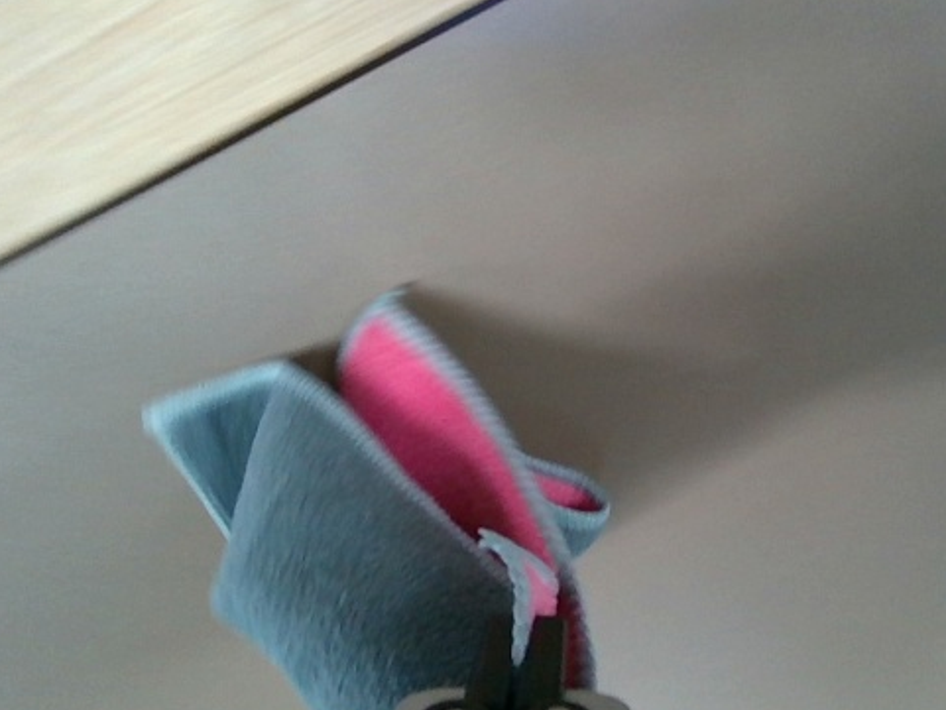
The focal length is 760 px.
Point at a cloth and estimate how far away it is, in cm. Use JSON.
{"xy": [388, 520], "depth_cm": 18.7}
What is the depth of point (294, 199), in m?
0.232
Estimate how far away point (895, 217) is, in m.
0.242
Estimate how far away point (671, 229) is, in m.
0.241
